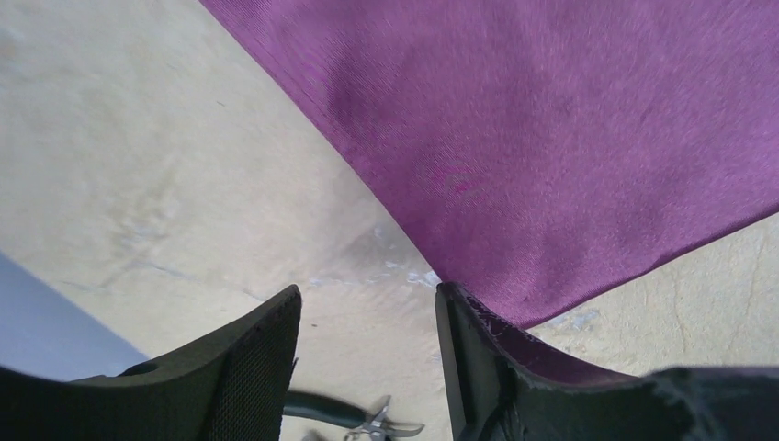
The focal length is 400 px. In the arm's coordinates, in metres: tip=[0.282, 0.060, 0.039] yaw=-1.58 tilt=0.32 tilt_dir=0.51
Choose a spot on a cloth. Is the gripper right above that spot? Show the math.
Cloth: pixel (553, 129)
Where the gripper would land: (389, 243)
Error right in the picture ≈ 0.058 m
Error up in the picture ≈ 0.056 m
Picture right, in the arm's axes = (cos(yaw), sin(yaw)) = (cos(-1.58), sin(-1.58)) = (-0.009, -1.000)
Picture up, in the arm's axes = (-sin(yaw), cos(yaw)) = (1.000, -0.009)
Move = error right * picture right + error up * picture up = 0.058 * (-0.009, -1.000) + 0.056 * (1.000, -0.009) = (0.055, -0.059) m
New position = tip + move = (0.282, 0.060) + (0.055, -0.059) = (0.337, 0.001) m
Distance to move = sqrt(0.055^2 + (-0.059)^2) = 0.081 m
Lined up (within 0.02 m)? 0.081 >= 0.02, so no
